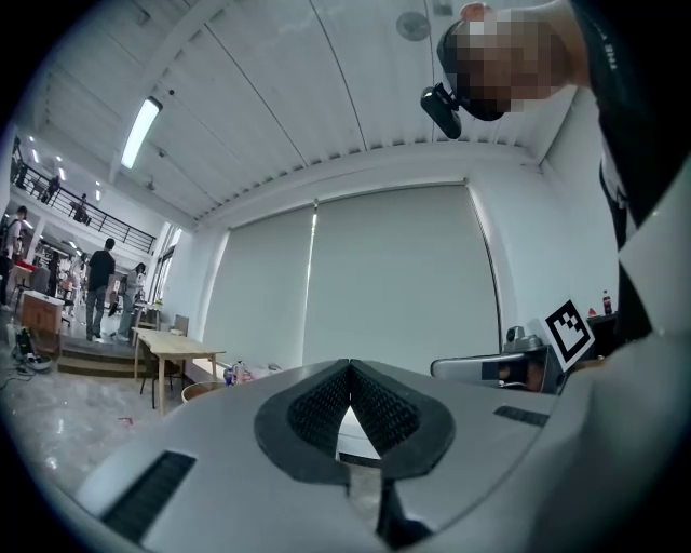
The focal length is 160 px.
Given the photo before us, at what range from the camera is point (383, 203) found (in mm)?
1611

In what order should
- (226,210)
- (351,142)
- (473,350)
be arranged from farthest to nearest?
(226,210)
(351,142)
(473,350)

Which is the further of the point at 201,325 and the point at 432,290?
the point at 201,325

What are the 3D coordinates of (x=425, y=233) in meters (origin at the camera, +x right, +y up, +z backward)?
(0.724, 0.418, -1.392)

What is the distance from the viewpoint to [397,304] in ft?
4.30

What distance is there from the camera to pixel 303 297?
5.267ft

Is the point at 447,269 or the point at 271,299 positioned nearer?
the point at 447,269

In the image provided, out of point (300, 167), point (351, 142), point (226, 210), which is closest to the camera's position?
point (351, 142)

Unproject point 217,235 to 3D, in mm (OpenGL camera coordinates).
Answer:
(-2118, 703, -2203)

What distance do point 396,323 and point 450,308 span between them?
456 mm

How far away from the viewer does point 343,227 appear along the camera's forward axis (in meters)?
1.68

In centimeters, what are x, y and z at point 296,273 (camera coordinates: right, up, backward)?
(-55.0, 5.5, -170.8)

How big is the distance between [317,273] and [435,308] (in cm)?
112.4

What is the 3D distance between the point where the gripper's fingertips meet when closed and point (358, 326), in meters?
1.30

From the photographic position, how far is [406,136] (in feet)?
4.22

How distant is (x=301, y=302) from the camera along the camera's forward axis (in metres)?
1.60

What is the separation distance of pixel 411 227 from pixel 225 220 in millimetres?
2824

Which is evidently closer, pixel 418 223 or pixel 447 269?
pixel 447 269

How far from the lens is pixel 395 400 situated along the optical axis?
6.4 centimetres

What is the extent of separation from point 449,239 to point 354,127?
1408 millimetres

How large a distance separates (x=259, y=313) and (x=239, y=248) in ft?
3.70

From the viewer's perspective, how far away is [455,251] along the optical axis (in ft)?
4.17

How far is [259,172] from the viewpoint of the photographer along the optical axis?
1.72m

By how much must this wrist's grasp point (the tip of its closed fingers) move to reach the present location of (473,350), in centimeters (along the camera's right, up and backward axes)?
(97.1, -50.4, -91.1)

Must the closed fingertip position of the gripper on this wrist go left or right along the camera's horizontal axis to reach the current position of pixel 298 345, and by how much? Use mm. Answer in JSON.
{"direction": "left", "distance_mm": 485}

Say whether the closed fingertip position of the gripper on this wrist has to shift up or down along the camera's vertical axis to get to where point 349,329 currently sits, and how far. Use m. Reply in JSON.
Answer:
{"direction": "down", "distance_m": 0.389}

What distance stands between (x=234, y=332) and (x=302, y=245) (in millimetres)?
1402
